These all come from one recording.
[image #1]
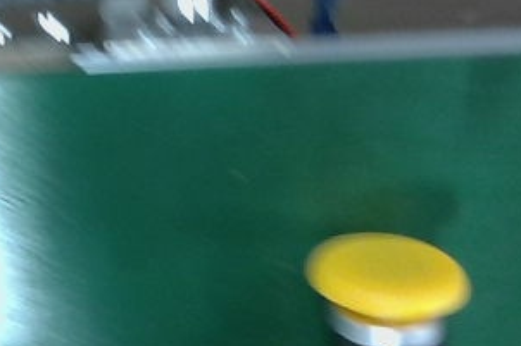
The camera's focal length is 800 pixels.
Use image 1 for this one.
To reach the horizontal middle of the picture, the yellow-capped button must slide left.
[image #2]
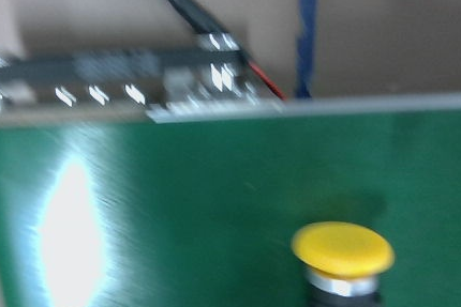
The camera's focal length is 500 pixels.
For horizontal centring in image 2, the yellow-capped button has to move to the left.
